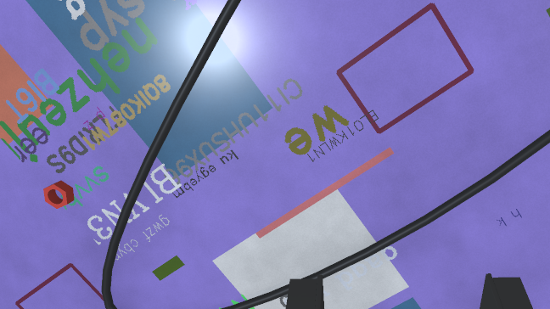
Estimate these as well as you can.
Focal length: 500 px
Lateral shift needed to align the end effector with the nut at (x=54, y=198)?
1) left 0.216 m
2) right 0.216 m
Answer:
1)
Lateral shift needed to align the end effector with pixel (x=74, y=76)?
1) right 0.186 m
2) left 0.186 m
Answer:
2)
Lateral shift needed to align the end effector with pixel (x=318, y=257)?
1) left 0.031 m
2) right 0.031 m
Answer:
1)
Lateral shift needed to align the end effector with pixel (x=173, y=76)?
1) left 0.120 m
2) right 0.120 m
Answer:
1)
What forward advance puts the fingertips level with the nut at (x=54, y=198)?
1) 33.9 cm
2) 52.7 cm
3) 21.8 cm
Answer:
3)
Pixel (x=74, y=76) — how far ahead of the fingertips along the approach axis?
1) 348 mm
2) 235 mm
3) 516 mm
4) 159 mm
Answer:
2)
